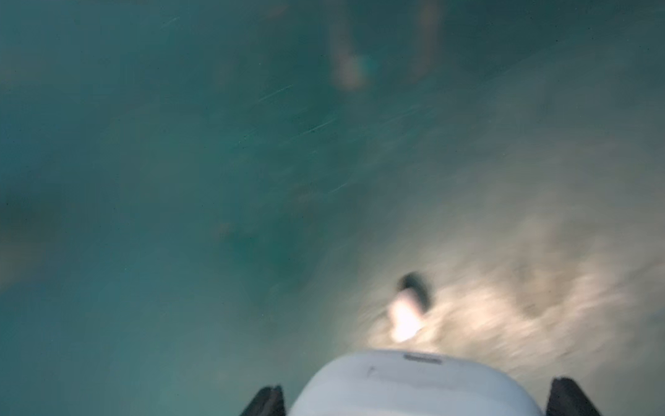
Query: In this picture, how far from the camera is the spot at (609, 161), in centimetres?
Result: The spot at (609, 161) sits about 16.3 cm away.
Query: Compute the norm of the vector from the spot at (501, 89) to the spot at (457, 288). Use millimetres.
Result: Straight line: 100 mm.
